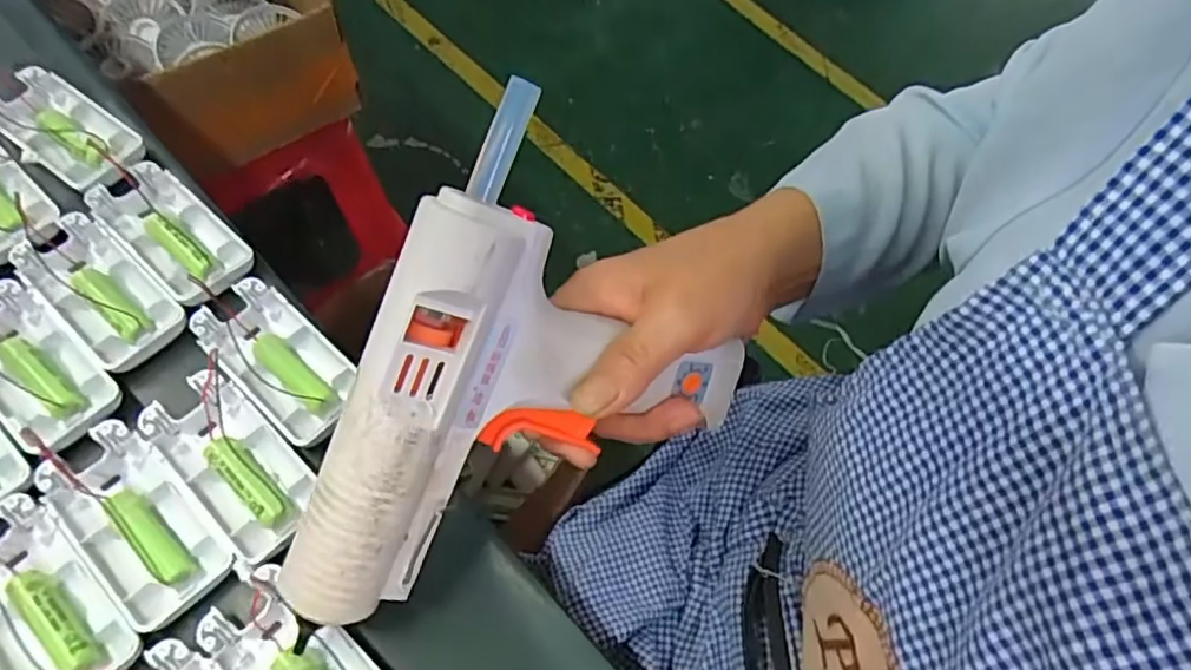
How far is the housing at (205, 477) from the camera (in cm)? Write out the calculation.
Edges: (151, 402), (277, 554)
True size ~ 9.3 cm
Apparent size = sqrt((277 - 151)**2 + (554 - 402)**2) = 197 px
Focal length ~ 720 px
Distance from the camera = focal length * true size / apparent size = 720 * 9.3 / 197 = 34.0 cm
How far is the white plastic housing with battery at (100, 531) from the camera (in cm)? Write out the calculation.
Edges: (89, 429), (208, 593)
True size ~ 9.0 cm
Apparent size = sqrt((208 - 89)**2 + (593 - 429)**2) = 203 px
Distance from the camera = focal length * true size / apparent size = 720 * 9.0 / 203 = 31.9 cm
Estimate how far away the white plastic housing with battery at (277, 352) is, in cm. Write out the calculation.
Edges: (202, 306), (325, 438)
True size ~ 9.1 cm
Apparent size = sqrt((325 - 202)**2 + (438 - 306)**2) = 180 px
Distance from the camera = focal length * true size / apparent size = 720 * 9.1 / 180 = 36.4 cm
